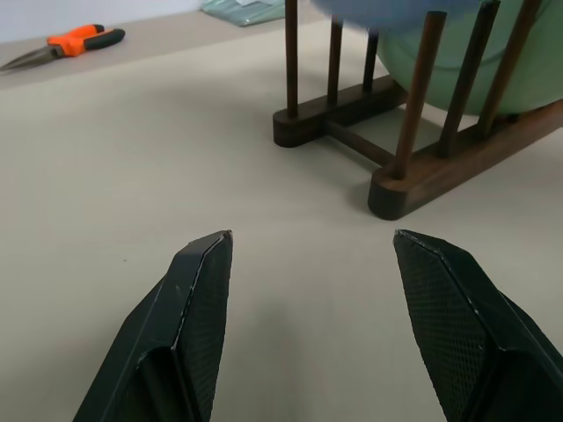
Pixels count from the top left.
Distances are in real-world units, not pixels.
Report the point-to-point distance between pixel x=383, y=222 and pixel x=519, y=50. No need to be exact. -> About 5 in.
Tell me if pixel x=483, y=346 is nearer to the camera than 6 in. Return a boolean. -> True
camera to pixel x=519, y=50 distance pls
No need to be exact. -> About 7 in.
depth of pixel x=288, y=342
No need to be exact. -> About 5 in.
